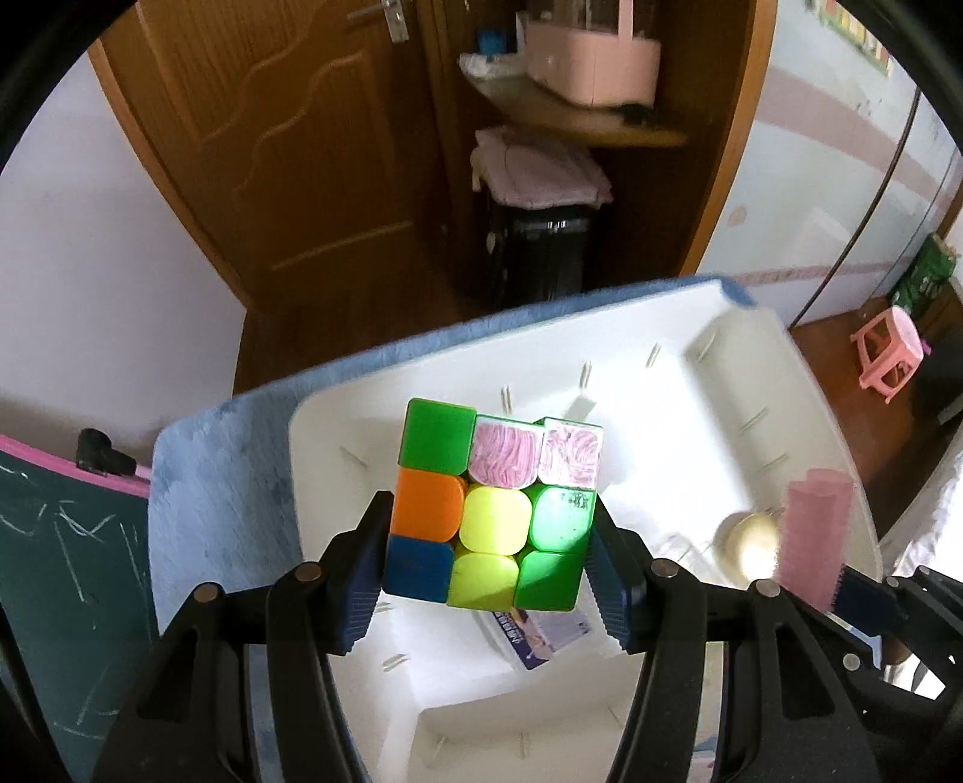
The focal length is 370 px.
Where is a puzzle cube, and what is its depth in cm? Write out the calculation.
Position in the image: (497, 512)
Edge pixels: (463, 517), (530, 525)
Size in the image = sqrt((530 - 463)**2 + (525 - 517)**2) = 67 px
Real size ~ 1.8 cm
Depth = focal length * real size / size in the image = 370 * 1.8 / 67 = 9.9 cm
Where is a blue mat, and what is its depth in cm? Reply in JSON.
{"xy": [205, 482], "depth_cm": 26.1}
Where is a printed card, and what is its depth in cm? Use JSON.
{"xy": [542, 633], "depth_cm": 17.2}
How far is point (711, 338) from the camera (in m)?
0.248
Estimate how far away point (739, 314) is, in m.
0.216
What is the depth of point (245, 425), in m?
0.282
